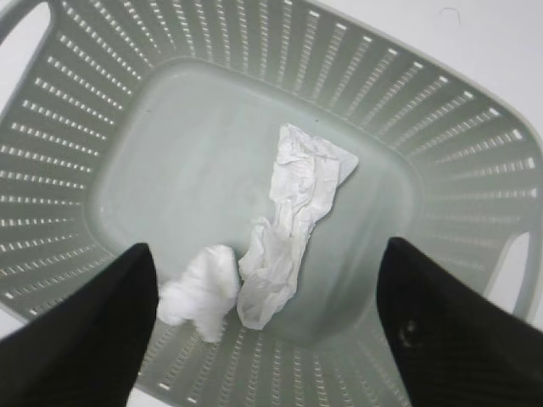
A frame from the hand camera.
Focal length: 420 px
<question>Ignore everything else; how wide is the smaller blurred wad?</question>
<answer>roughly 1.4 inches</answer>
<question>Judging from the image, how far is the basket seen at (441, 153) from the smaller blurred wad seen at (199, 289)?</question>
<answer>roughly 5.7 inches</answer>
